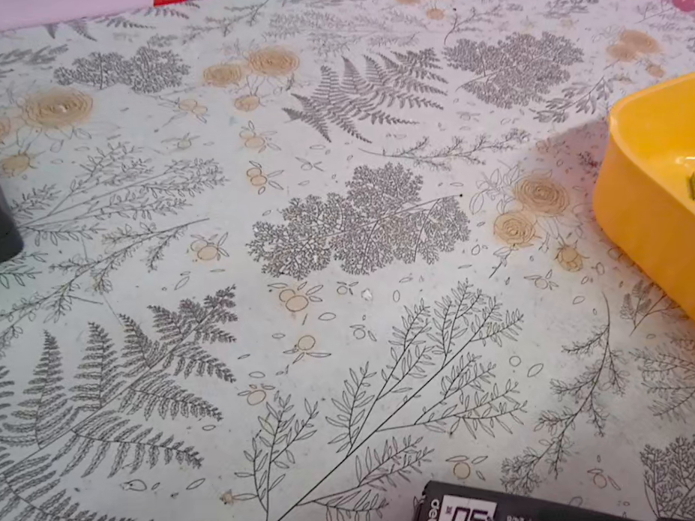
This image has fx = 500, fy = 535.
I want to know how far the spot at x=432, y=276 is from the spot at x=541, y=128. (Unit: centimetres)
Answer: 17.5
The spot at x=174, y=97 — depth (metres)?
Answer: 0.399
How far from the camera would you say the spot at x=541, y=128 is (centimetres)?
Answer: 37.9
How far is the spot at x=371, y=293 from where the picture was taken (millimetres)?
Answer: 282
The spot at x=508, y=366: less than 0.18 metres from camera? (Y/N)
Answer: N
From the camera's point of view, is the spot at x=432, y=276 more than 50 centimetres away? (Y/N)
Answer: N
